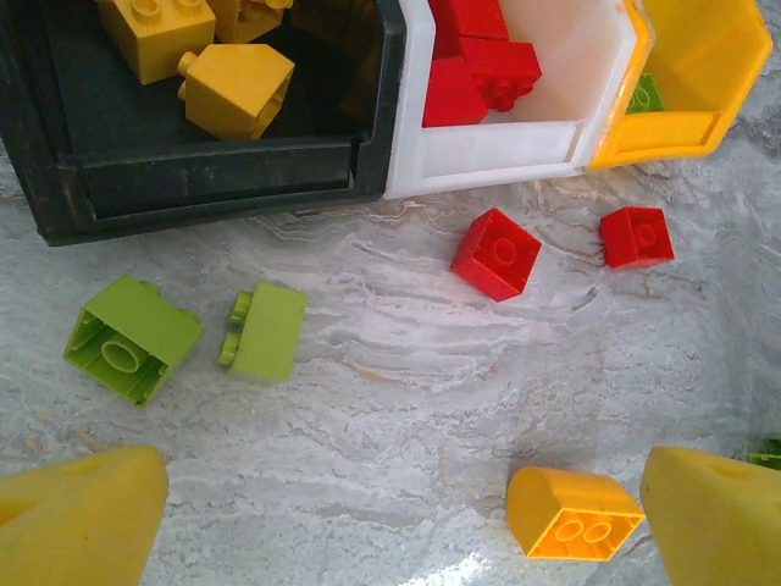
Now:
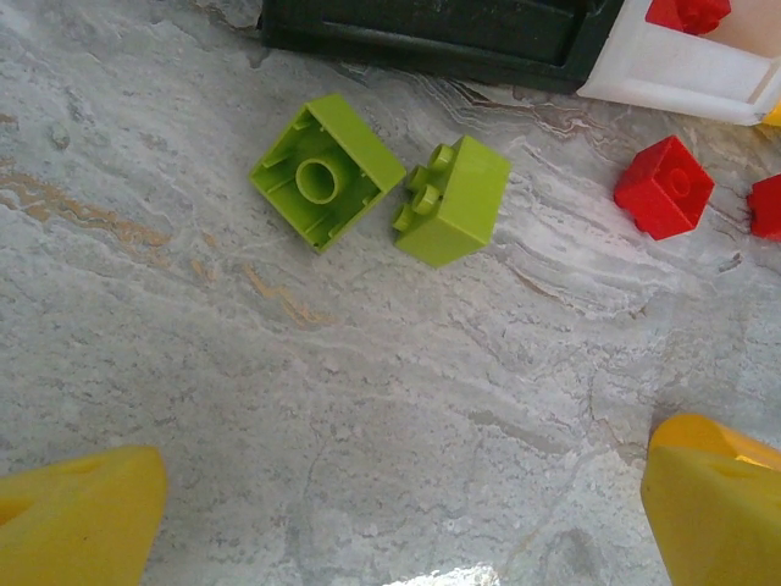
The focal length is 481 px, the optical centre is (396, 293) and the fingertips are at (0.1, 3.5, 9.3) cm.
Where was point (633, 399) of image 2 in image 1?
[488, 456]
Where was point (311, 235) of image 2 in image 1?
[132, 396]
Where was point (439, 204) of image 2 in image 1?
[236, 356]
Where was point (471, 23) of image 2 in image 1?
[251, 177]
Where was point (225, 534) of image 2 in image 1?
out of view
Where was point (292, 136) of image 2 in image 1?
[84, 327]
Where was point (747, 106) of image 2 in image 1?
[564, 165]
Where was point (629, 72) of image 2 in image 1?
[425, 174]
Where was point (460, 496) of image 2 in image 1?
out of view
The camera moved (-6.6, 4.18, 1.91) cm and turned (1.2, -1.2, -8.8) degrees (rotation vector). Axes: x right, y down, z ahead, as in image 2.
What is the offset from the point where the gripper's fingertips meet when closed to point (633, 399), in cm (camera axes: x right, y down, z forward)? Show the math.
Same point in image 1: (488, 456)
Lens distortion: small
With the camera's turn undone = (488, 456) rotated by (-1.2, 1.2, 8.8) degrees = (472, 481)
Disparity in x = 472 - 633 = -161 px
Pixels from centre = 472 - 396 = 76 px
Depth = (focal length * move right - pixels from centre * move ahead) / disparity = (481 * (-6.6) - 76 * 1.91) / (-161) = (-3174.6 - 145.16) / (-161) = -3319.76 / (-161) = 20.6 cm
Right of the camera ≈ 10.3 cm
Down from the camera ≈ 4.6 cm
Offset = (right, down, depth) - fingertips = (10.3, 4.6, 20.6) - (0.1, 3.5, 9.3) = (10.2, 1.1, 11.3) cm
Between the fingers? no
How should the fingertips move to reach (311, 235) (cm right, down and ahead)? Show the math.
Same point in image 1: (132, 396)
Lens distortion: small
With the camera's turn undone = (132, 396) rotated by (-1.2, 1.2, 8.8) degrees = (131, 365)
Disparity in x = 131 - 311 = -180 px
Pixels from centre = 131 - 396 = -265 px
Depth = (focal length * move right - pixels from centre * move ahead) / disparity = (481 * (-6.6) - (-265) * 1.91) / (-180) = (-3174.6 - (-506.15)) / (-180) = -2668.45 / (-180) = 14.8 cm
Right of the camera = (x - centre x) * depth / focal length = (311 - 396) * 14.8 / 481 = -2.6 cm
Down from the camera = (y - centre y) * depth / focal length = (235 - 293) * 14.8 / 481 = -1.8 cm
Offset = (right, down, depth) - fingertips = (-2.6, -1.8, 14.8) - (0.1, 3.5, 9.3) = (-2.7, -5.3, 5.5) cm
Between the fingers? no
